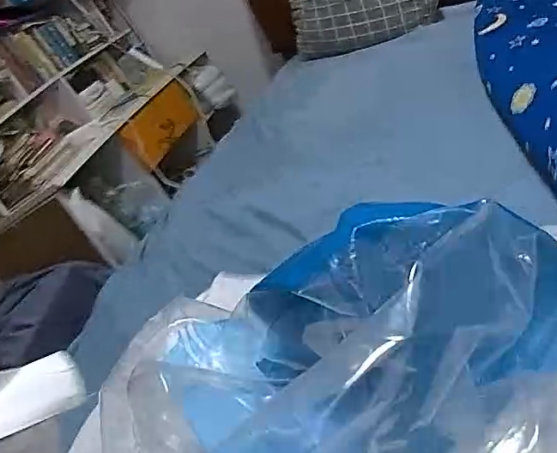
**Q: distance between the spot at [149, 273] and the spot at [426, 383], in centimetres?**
90.0

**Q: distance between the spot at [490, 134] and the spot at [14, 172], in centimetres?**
124.4

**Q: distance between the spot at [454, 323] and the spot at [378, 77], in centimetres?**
129.9

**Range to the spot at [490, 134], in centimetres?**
82.5

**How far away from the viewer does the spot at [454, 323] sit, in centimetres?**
10.0

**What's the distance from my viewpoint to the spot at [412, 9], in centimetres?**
152.8

